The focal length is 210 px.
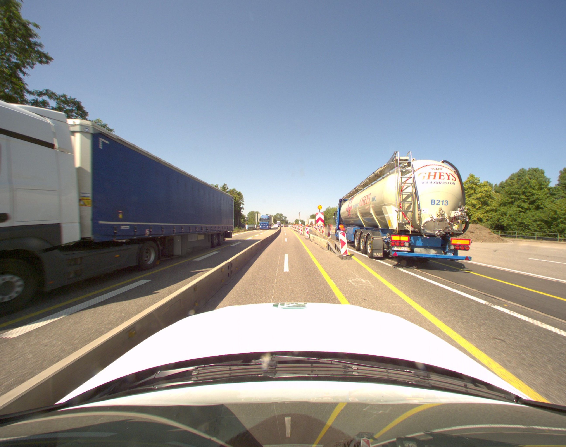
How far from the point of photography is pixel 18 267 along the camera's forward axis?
12.2 ft

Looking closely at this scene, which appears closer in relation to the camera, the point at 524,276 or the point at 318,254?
the point at 524,276

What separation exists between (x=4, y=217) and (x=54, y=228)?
0.79 meters

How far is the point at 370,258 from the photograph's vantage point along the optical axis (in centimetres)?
917

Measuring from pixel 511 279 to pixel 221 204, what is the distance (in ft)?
48.3

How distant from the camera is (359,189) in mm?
13767

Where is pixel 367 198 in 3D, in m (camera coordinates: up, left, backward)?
(1.09, -3.71, -9.74)

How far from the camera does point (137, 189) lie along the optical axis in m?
6.68

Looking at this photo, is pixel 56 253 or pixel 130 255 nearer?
pixel 56 253

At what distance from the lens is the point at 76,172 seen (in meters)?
4.79

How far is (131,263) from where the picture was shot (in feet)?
21.2

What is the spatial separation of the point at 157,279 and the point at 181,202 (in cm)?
440

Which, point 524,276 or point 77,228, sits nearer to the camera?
point 77,228

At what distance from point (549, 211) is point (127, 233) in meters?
43.3

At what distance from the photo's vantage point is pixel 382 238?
27.0 feet

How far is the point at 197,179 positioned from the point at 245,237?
1402cm

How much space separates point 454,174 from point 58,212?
962 cm

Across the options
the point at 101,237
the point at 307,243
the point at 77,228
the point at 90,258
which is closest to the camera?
the point at 77,228

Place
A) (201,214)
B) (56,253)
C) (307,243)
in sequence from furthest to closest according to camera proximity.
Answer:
(307,243)
(201,214)
(56,253)

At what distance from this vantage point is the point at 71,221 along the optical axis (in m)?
4.65

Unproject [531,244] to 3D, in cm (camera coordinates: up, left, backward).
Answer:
(-178, -2009, -1738)

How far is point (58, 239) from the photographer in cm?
439

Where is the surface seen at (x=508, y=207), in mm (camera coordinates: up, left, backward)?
(2156, -32295, -30848)
